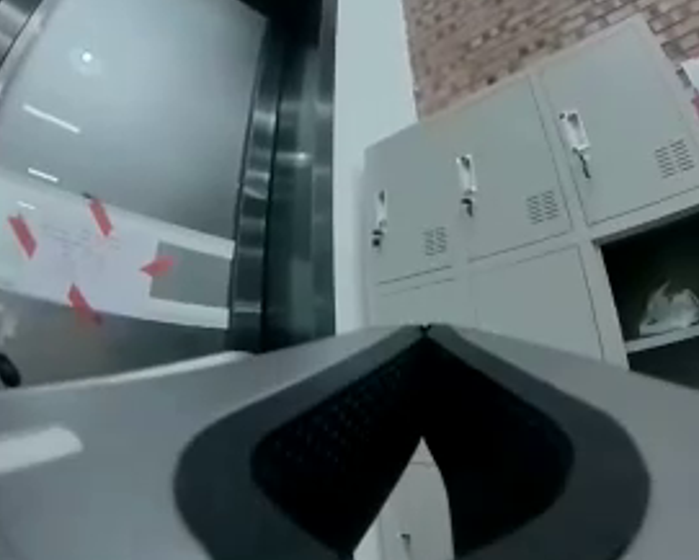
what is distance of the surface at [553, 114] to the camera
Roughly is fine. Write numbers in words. seventy-four centimetres
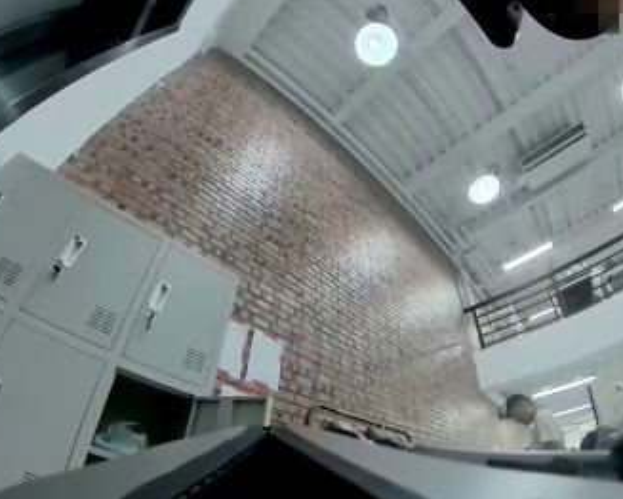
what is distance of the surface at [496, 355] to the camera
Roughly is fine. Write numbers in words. three hundred seventy-six centimetres
